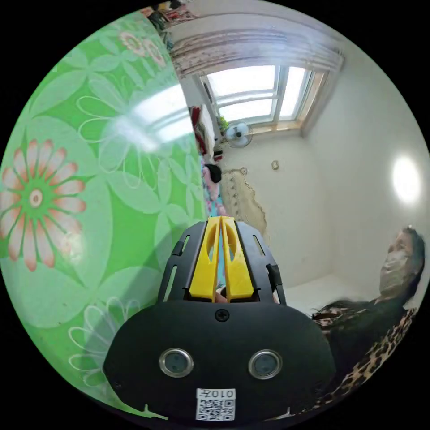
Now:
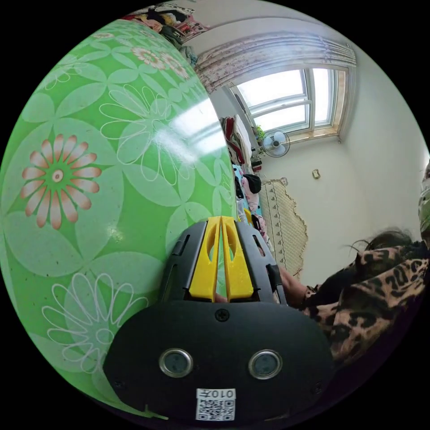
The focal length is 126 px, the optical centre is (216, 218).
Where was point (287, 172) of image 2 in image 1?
[247, 162]
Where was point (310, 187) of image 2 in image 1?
[269, 177]
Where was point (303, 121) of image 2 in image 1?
[267, 114]
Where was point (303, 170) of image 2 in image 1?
[263, 161]
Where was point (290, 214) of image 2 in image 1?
[250, 202]
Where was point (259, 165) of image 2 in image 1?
[220, 155]
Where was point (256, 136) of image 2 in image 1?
[220, 126]
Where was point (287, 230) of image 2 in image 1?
[246, 218]
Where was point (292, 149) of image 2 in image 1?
[253, 141]
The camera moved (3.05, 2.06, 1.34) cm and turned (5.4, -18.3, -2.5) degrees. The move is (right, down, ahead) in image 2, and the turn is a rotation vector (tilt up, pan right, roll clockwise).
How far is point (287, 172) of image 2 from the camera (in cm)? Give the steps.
In image 1: (247, 162)
Lens distortion: too large to triangulate
Estimated depth ~ 242.9 cm
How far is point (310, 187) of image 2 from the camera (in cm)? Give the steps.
In image 1: (269, 177)
Lens distortion: too large to triangulate
Estimated depth ~ 220.6 cm
